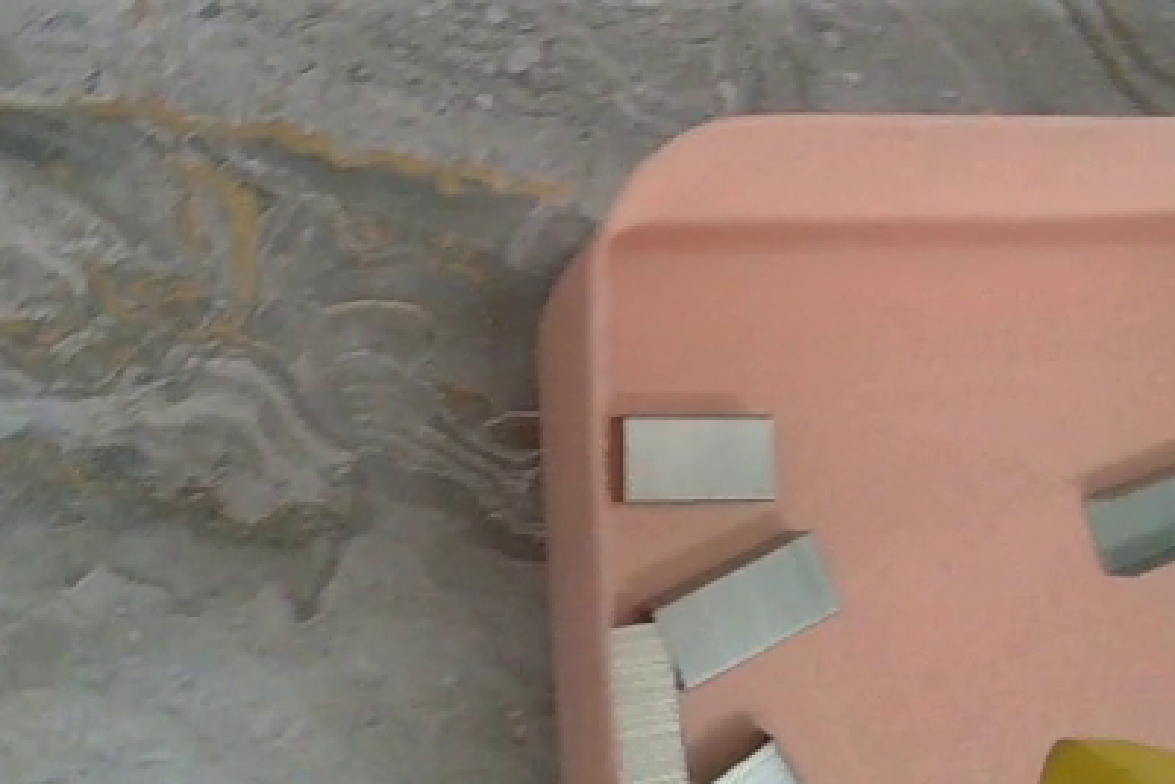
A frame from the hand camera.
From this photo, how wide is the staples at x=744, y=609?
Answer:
1.3 centimeters
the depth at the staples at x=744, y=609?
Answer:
16.4 centimeters
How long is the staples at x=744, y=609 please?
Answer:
2.6 centimeters
